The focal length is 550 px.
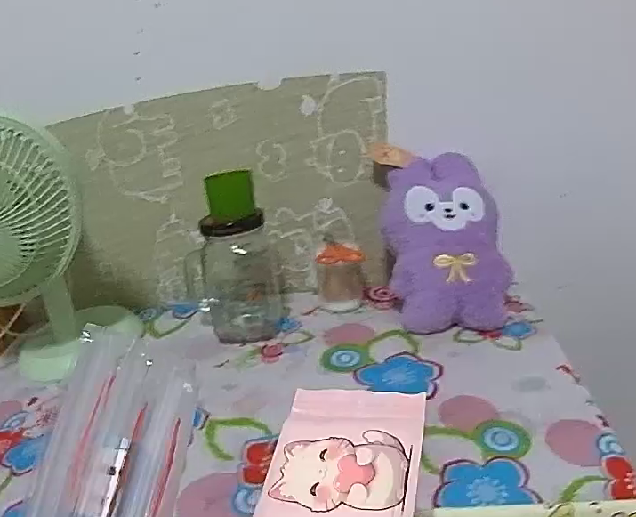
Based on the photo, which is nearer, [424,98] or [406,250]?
[406,250]

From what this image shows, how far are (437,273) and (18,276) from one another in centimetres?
43.8

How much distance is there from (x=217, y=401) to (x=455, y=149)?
421mm

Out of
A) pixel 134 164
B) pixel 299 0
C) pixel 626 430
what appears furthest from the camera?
pixel 626 430

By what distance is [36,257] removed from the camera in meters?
0.509

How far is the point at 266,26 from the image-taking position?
24.81 inches

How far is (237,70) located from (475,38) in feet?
0.946

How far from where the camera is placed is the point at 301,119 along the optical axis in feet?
2.191

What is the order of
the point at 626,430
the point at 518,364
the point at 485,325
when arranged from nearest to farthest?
the point at 518,364 < the point at 485,325 < the point at 626,430

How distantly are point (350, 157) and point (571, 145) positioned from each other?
28.7 centimetres

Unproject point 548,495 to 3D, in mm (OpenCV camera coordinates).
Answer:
(164, 157, 334)

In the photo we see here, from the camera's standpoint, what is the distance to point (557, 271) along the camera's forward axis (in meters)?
0.713

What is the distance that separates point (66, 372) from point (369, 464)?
0.551 m

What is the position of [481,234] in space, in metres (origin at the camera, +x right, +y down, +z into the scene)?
(0.179, -0.032, 0.590)

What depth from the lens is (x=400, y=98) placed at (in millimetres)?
654

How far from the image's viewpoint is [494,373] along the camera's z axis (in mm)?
495

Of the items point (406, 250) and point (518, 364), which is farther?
point (406, 250)

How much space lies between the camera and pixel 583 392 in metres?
0.452

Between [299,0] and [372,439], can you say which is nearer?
[372,439]

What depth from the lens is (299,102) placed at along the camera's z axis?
0.660 metres

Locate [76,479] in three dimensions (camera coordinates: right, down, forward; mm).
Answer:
(-66, 56, 129)

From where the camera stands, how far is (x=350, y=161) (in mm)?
682

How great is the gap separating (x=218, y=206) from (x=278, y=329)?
6.26 inches
